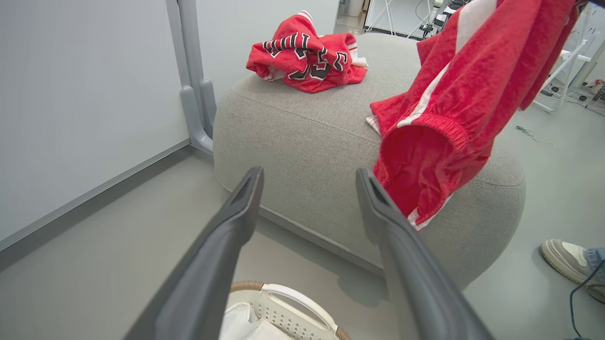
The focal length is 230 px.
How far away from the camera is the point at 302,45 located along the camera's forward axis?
34.0cm

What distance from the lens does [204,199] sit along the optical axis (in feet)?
1.904

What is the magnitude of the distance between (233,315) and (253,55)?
38.4cm

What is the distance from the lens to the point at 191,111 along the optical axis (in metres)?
0.610

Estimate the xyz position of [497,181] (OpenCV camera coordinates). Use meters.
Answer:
(0.246, 0.024, 0.282)

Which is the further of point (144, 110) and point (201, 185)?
point (201, 185)

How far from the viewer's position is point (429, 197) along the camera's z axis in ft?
0.778

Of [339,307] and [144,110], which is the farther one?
[144,110]

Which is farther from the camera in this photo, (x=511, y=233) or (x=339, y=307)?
(x=339, y=307)

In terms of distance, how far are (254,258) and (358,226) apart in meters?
0.239

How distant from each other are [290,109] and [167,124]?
389 millimetres

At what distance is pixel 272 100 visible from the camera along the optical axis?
1.232 feet

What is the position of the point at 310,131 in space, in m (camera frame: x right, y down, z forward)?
(0.013, -0.047, 0.347)

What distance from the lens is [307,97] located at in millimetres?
373

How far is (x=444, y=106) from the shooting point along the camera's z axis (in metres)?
0.213

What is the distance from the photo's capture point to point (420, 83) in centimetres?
24.8

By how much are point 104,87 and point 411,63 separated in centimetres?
64.8
